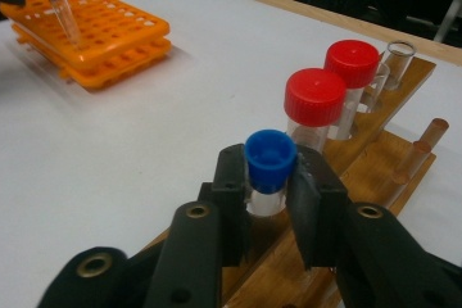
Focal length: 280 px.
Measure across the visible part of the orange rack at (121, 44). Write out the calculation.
Physical size: about 18.9 cm
Opposite edges: (30, 44), (170, 44)
Apparent size = 170 - 30 = 140 px
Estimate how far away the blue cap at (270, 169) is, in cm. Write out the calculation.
Physical size: about 2.0 cm
Opposite edges: (270, 130), (270, 193)
Apparent size = 193 - 130 = 63 px
Distance from the camera = focal length * physical size / apparent size = 280 * 2.0 / 63 = 8.9 cm
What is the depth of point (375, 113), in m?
0.157
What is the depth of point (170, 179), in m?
0.235
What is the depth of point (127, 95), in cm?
31.9
